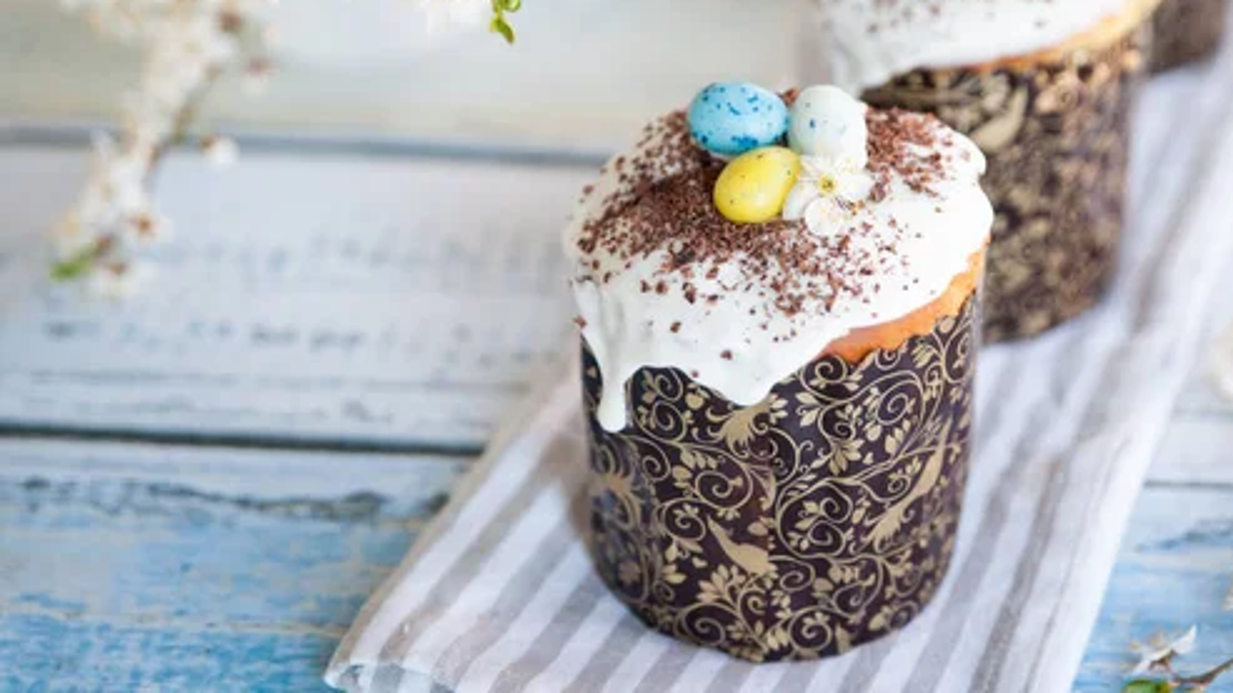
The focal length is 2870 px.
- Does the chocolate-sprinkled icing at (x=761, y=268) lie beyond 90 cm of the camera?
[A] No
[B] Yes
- [A] No
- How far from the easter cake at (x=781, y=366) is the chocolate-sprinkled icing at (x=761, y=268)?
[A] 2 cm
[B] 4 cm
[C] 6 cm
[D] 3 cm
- [A] 2 cm
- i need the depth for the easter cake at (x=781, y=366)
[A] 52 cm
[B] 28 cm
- [A] 52 cm
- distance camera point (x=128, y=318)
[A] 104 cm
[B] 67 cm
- [B] 67 cm
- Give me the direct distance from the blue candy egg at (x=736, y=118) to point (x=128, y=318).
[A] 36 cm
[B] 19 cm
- [B] 19 cm
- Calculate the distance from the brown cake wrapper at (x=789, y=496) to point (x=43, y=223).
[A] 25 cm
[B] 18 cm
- [A] 25 cm
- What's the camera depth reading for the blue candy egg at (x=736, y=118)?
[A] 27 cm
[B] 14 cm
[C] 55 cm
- [C] 55 cm
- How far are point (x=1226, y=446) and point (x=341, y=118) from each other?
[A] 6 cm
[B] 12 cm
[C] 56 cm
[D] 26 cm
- [D] 26 cm
